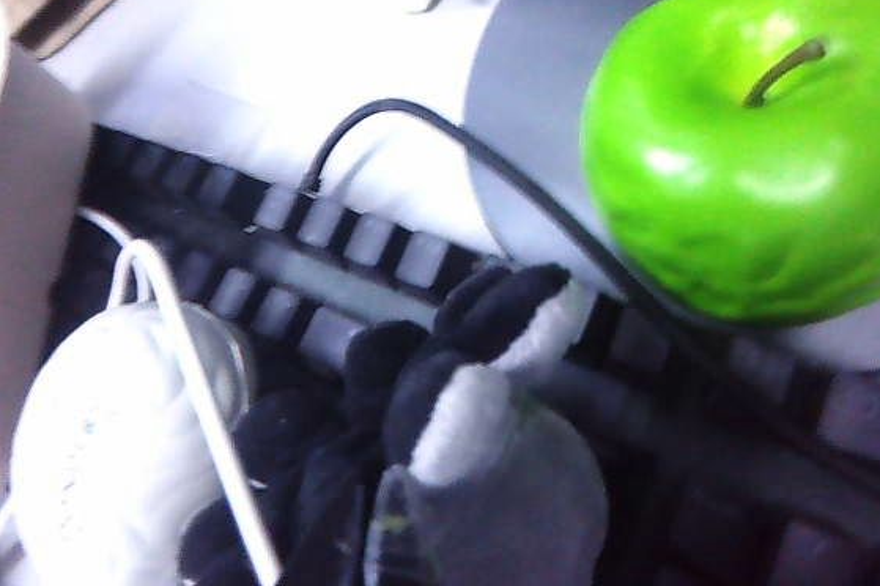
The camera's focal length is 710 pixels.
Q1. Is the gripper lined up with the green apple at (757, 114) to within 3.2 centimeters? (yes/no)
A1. No

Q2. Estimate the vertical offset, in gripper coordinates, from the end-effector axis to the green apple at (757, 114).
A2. Up by 2.5 centimeters

